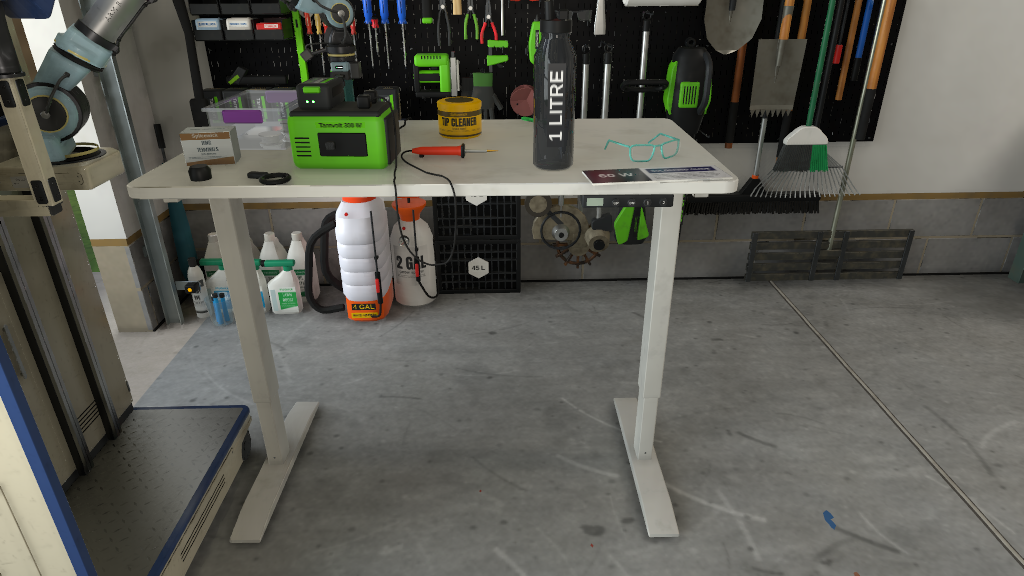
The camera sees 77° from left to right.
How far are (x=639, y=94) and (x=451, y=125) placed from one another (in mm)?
1296

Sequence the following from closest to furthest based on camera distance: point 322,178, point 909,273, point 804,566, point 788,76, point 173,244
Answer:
1. point 322,178
2. point 804,566
3. point 788,76
4. point 173,244
5. point 909,273

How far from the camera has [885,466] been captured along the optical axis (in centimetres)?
191.5

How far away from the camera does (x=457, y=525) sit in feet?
5.645

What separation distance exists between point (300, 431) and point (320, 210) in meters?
1.197

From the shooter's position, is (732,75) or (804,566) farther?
(732,75)

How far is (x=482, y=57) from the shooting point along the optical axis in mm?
2614

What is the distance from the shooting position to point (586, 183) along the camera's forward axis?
124.8 cm

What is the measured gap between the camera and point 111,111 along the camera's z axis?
234.3 cm

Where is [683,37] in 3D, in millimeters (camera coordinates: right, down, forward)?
(691, -1009, 2602)

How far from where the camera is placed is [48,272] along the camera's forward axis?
61.16 inches

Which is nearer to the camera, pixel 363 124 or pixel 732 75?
pixel 363 124

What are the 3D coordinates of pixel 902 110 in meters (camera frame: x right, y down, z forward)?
(1.678, -0.763, 2.775)

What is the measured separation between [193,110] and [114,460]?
1.411m

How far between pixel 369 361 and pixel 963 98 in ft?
8.914

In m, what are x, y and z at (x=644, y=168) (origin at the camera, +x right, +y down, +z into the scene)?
(0.271, -0.244, 1.319)

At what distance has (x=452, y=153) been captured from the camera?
55.76 inches

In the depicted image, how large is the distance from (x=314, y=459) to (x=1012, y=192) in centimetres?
320.2

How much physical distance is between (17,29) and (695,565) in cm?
667.2

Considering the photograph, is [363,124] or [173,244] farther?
[173,244]

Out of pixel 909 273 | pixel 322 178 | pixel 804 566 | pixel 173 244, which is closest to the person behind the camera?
pixel 322 178

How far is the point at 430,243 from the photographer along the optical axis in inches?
109.08

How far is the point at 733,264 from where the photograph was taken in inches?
120.84
